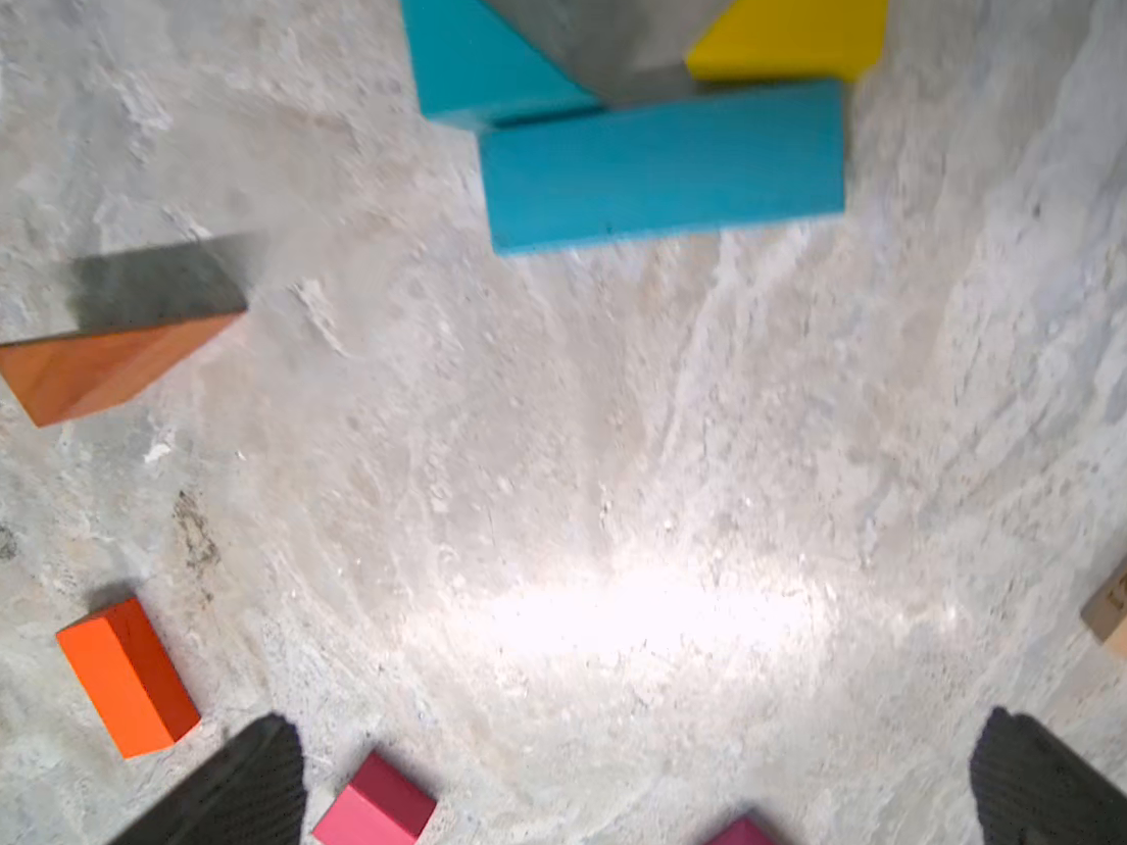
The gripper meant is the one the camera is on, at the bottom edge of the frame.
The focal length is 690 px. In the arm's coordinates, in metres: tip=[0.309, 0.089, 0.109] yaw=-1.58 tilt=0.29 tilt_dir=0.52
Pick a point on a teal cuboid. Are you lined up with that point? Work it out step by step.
Teal cuboid: at (665, 176)
Spot straight below the gripper: (691, 508)
Error right in the picture ≈ -0.008 m
Error up in the picture ≈ 0.086 m
Picture right, in the arm's axes = (cos(yaw), sin(yaw)) = (cos(-1.58), sin(-1.58)) = (-0.009, -1.000)
Picture up, in the arm's axes = (-sin(yaw), cos(yaw)) = (1.000, -0.009)
Move = error right × picture right + error up × picture up = -0.008 × (-0.009, -1.000) + 0.086 × (1.000, -0.009) = (0.086, 0.007) m
New position = tip + move = (0.309, 0.089) + (0.086, 0.007) = (0.395, 0.096) m
Length of the move = √(0.086² + 0.007²) = 0.086 m
Lined up (within 0.02 m)? 0.086 ≥ 0.02, so no
